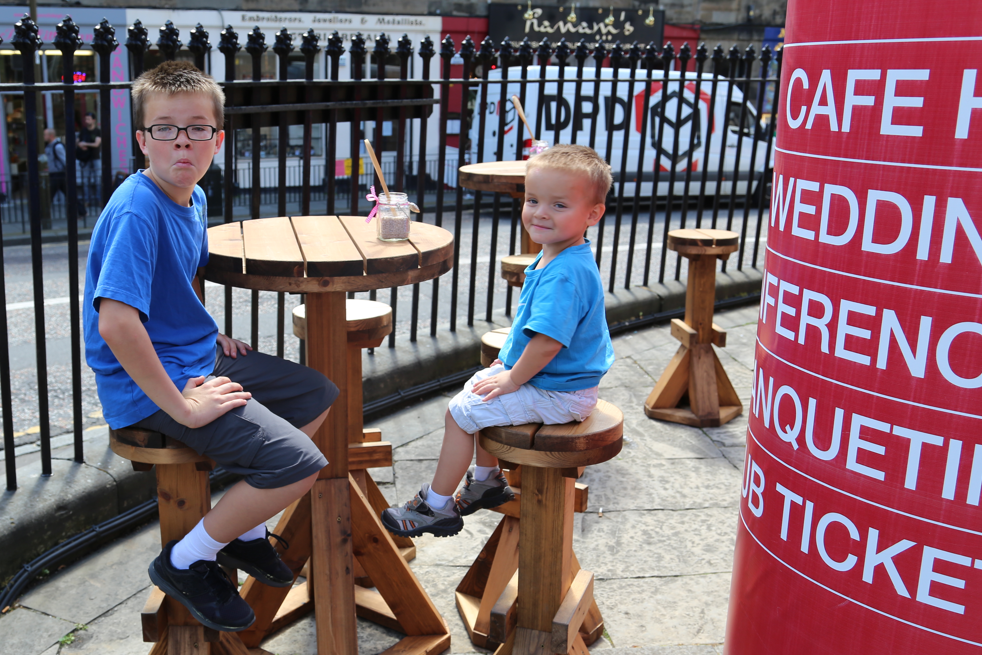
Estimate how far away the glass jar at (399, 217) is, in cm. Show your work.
Edge pixels: (396, 192), (396, 241)
True size ≈ 14.6 cm
Size in pixels = 241 - 192 = 49 px
Focal length ≈ 940 px
Distance from the camera = focal length · true size / size in pixels = 940 · 14.6 / 49 = 280.1 cm
